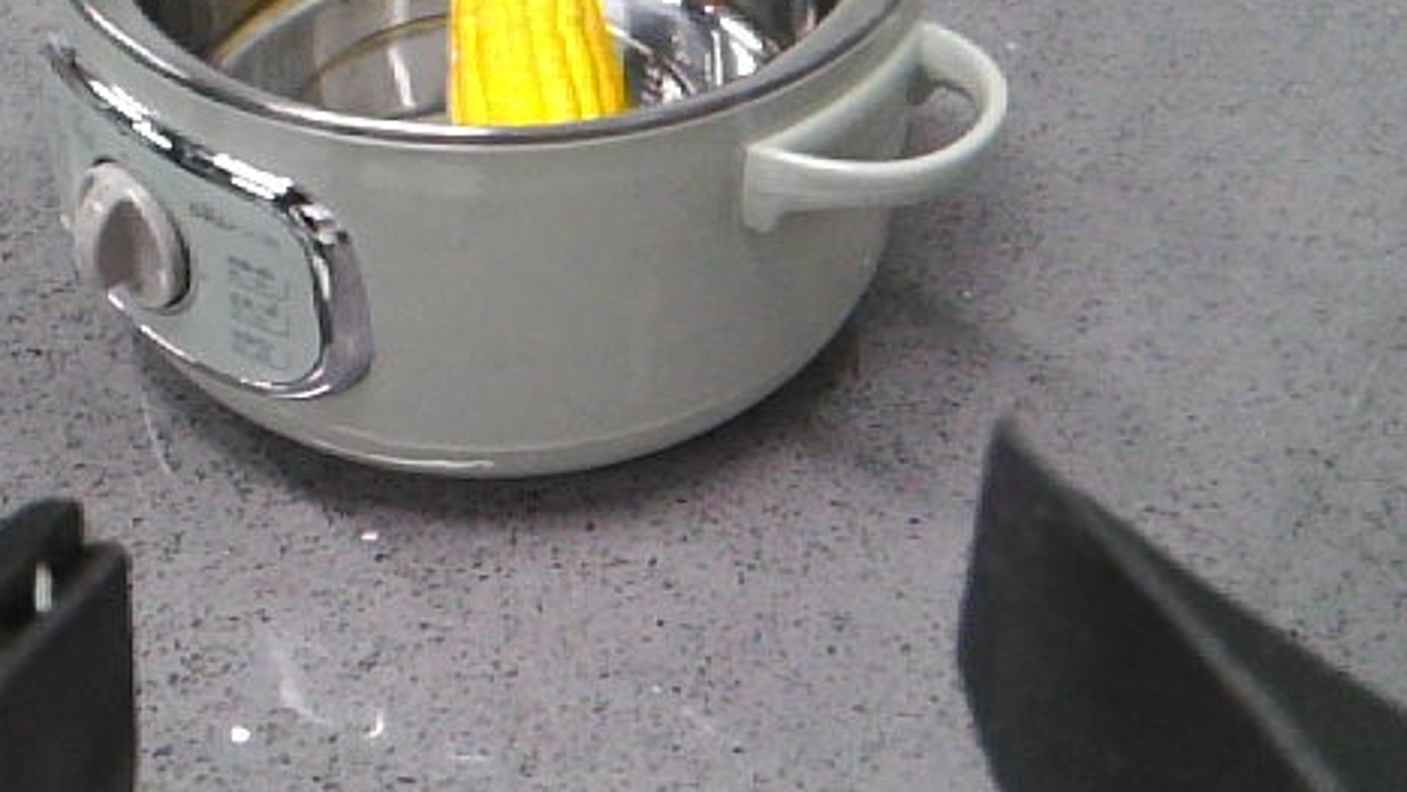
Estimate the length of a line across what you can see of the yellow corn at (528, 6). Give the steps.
Real span ≈ 4.4 cm
Edges: (453, 6), (598, 6)
Apparent span = 598 - 453 = 145 px
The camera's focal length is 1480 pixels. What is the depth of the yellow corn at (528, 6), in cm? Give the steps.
Depth = focal length × real span / apparent span = 1480 × 4.4 / 145 = 44.9 cm
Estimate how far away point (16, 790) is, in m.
0.095
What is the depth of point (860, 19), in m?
0.352
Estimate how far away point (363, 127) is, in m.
0.322
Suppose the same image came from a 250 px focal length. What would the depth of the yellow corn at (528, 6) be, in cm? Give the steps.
Depth = focal length × real span / apparent span = 250 × 4.4 / 145 = 7.6 cm
